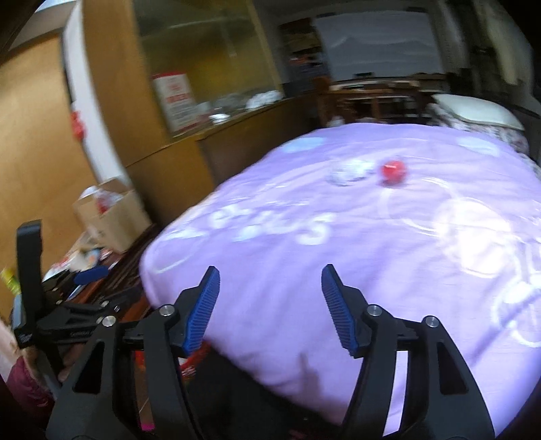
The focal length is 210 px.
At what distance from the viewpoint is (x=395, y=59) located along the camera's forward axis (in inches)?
79.36

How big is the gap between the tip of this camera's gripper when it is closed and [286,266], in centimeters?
13.9

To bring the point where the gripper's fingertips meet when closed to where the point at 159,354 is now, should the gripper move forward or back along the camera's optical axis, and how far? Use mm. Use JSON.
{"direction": "back", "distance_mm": 79}

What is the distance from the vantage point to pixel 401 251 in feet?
0.713

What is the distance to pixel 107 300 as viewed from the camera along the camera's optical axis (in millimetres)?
139

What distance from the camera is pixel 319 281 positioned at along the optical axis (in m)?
0.229

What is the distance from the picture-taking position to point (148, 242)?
0.771 meters

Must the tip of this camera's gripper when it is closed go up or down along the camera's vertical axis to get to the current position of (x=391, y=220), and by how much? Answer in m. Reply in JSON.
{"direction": "up", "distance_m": 0.031}

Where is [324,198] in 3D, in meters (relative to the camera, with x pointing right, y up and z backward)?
(0.096, 0.031, -0.364)

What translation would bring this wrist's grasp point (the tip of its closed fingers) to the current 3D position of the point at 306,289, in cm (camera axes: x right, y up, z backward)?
(3.9, -4.8, -9.6)

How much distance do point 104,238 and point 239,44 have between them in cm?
157.4

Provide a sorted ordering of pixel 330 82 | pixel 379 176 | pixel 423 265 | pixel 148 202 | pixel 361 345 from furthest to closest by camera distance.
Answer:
pixel 330 82
pixel 148 202
pixel 379 176
pixel 423 265
pixel 361 345

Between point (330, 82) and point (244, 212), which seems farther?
point (330, 82)

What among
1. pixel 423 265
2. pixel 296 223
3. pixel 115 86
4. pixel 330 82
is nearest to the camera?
pixel 423 265

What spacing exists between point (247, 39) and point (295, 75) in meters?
2.191

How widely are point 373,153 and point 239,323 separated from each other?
0.477 meters

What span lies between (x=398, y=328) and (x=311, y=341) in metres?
0.132

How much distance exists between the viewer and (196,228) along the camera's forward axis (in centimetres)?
40.8

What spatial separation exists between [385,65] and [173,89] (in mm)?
3158

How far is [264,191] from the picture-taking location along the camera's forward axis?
453 millimetres

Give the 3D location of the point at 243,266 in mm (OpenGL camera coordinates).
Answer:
(-40, -71, -289)

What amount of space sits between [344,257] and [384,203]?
0.129 m

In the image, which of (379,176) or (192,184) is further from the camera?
(192,184)

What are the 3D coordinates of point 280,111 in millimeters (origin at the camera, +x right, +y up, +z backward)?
(51, 559, -1021)

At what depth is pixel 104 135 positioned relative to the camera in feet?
2.226

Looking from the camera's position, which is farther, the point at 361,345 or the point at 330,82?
the point at 330,82

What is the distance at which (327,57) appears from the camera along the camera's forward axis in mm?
2499
